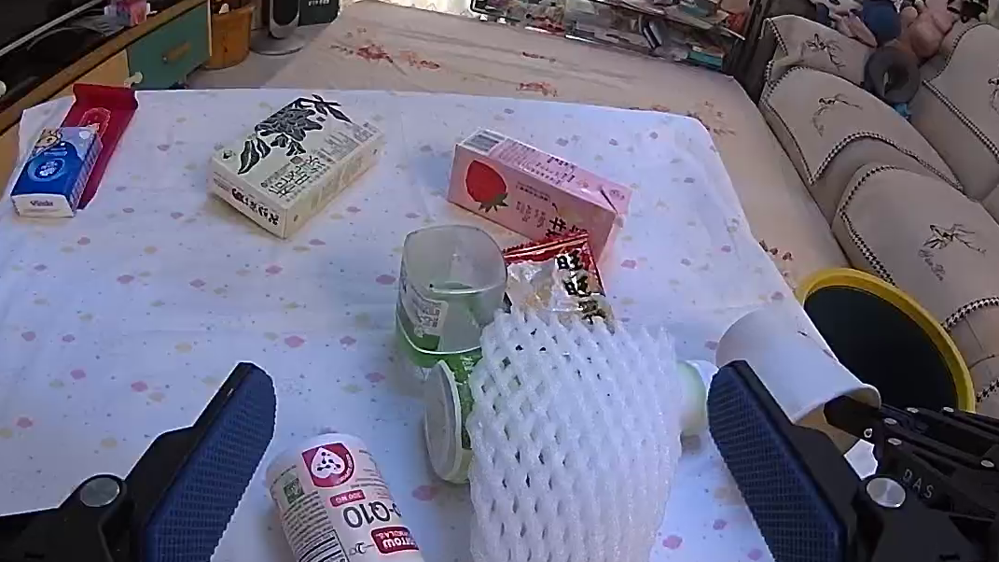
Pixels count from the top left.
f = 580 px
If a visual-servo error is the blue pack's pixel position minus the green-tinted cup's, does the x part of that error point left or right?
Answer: left
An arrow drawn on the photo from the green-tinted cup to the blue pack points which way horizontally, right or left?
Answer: left
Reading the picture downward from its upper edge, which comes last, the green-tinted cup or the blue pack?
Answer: the green-tinted cup
